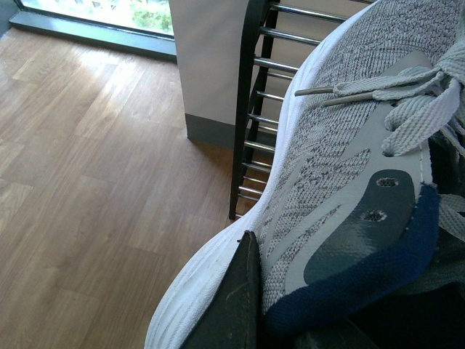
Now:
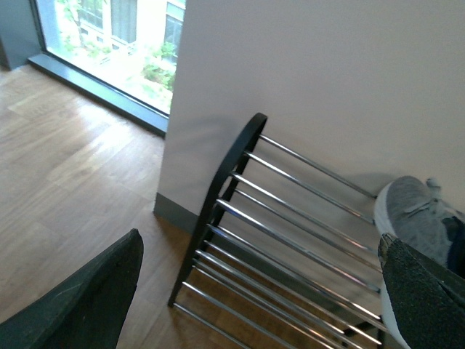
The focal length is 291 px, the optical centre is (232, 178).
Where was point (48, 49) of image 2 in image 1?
[24, 5]
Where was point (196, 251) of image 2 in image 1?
[244, 143]
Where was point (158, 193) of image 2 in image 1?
[187, 115]
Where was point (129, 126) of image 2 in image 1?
[136, 61]
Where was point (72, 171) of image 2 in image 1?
[96, 121]
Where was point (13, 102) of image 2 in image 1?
[15, 71]
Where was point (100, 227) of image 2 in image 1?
[142, 165]
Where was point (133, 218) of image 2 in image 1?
[170, 148]
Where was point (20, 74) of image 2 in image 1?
[9, 40]
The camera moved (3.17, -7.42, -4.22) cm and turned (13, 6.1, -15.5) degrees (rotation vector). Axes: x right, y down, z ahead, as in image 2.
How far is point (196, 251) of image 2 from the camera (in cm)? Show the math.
Match in image 1: (244, 143)
Lens distortion: small
Corrected for the turn = (244, 143) rotated by (-13, -6.1, 15.5) degrees = (213, 209)
Shift in y = 209 − 251 = -42 px
Pixels from centre = 209 − 178 = 31 px
Depth = (focal length × move down − pixels from centre × move ahead) ÷ shift = (291 × (-7.42) − 31 × (-4.22)) ÷ (-42) = (-2159.22 − (-130.82)) ÷ (-42) = -2028.4 ÷ (-42) = 48.3 cm
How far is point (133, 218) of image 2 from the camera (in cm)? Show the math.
Match in image 1: (170, 148)
Lens distortion: small
Corrected for the turn = (170, 148) rotated by (-13, -6.1, 15.5) degrees = (139, 193)
Shift in y = 193 − 218 = -25 px
Pixels from centre = 193 − 178 = 15 px
Depth = (focal length × move down − pixels from centre × move ahead) ÷ shift = (291 × (-7.42) − 15 × (-4.22)) ÷ (-25) = (-2159.22 − (-63.3)) ÷ (-25) = -2095.92 ÷ (-25) = 83.8 cm
